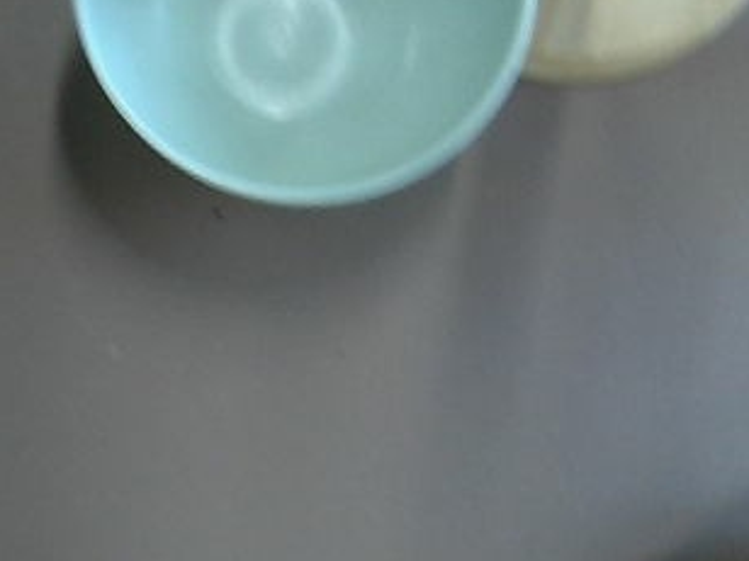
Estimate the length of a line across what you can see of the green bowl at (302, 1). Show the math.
True span ≈ 13.2 cm
Edge pixels: (76, 18), (533, 18)
Apparent span = 533 − 76 = 457 px
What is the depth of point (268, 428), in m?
0.379
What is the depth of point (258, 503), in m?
0.378
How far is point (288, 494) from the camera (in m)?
0.379
